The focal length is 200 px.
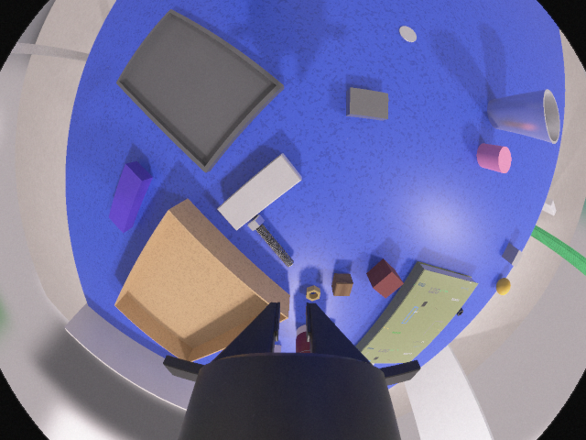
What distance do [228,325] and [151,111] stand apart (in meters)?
0.359

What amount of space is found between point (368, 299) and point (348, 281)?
0.073m

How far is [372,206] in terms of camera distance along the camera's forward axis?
0.236 meters

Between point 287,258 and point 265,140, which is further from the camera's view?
point 287,258

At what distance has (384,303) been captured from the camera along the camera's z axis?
0.964ft

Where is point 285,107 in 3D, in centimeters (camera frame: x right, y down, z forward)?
(-0.8, -12.1, 19.8)

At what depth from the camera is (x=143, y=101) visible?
0.616 feet

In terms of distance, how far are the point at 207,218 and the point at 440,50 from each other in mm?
391

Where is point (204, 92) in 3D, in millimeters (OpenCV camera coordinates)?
(-102, -147, 188)

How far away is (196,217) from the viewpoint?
0.231 metres

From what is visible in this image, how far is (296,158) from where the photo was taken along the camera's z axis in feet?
0.718

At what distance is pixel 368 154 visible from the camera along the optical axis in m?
0.213

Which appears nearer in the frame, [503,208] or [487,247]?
[503,208]

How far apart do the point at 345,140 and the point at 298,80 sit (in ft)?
0.283

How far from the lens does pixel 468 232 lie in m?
0.243

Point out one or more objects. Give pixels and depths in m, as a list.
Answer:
- block (384, 279): 0.235 m
- cube (341, 284): 0.251 m
- bolt (269, 239): 0.240 m
- nut (315, 295): 0.282 m
- tray (195, 287): 0.289 m

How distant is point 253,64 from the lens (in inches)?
6.66

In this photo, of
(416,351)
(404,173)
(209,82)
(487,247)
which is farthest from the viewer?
(416,351)
